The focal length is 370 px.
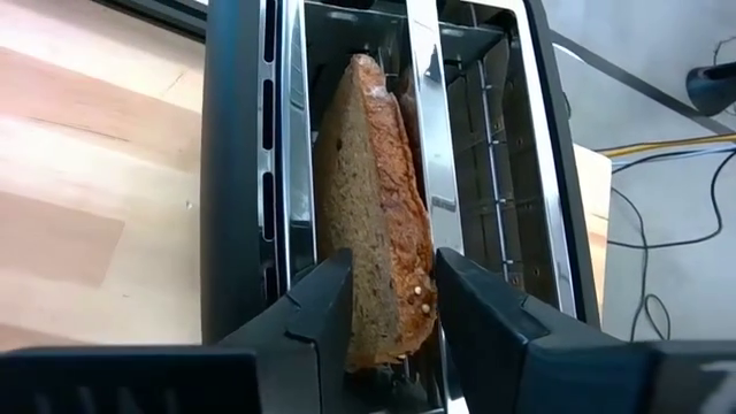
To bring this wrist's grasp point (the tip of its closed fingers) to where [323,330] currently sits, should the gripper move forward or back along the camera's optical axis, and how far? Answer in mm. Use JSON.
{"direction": "back", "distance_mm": 47}

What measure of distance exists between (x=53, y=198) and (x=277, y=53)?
0.214m

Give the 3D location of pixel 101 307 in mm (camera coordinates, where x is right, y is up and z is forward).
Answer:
(-170, -63, 235)

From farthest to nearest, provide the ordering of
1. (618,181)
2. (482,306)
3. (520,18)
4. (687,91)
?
(687,91), (618,181), (520,18), (482,306)

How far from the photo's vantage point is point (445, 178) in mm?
122

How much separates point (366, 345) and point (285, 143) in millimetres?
66

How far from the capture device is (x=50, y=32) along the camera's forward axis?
250 millimetres

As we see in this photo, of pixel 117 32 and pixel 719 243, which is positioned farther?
pixel 719 243

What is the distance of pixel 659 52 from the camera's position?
1.774m

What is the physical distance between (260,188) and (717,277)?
74.12 inches

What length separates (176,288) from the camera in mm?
249

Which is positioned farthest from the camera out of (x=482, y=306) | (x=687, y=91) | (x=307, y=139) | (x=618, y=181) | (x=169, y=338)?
(x=687, y=91)

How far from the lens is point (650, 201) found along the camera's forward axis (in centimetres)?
137.0

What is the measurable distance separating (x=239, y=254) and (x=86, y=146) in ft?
0.701

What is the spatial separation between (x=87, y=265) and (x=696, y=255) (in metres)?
1.822

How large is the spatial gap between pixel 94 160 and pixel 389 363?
0.241 meters

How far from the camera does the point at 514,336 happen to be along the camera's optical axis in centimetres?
6.3

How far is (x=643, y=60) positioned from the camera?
1.724 metres

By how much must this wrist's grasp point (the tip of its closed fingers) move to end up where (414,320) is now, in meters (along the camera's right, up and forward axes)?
(0.003, -0.014, -0.001)

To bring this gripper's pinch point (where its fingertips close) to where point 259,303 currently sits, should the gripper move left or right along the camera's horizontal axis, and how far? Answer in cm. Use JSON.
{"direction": "left", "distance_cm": 4.1}

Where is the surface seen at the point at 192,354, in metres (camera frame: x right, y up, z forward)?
(-0.016, -0.013, 0.033)

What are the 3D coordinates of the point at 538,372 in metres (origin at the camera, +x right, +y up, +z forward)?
(0.026, -0.025, 0.057)

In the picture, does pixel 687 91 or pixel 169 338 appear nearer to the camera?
pixel 169 338

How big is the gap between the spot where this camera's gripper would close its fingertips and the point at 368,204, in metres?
0.025

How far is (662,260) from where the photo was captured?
133.4 centimetres

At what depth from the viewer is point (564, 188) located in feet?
0.483

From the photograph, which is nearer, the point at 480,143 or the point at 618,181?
the point at 480,143
